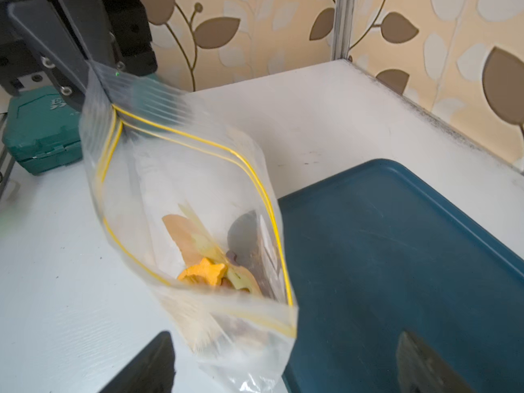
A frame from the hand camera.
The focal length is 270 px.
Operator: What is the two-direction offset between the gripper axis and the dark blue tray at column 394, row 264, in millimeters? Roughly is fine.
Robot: 122 right and 107 down
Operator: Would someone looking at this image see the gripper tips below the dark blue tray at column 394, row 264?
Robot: yes
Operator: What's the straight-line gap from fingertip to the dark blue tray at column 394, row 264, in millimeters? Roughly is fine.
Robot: 235
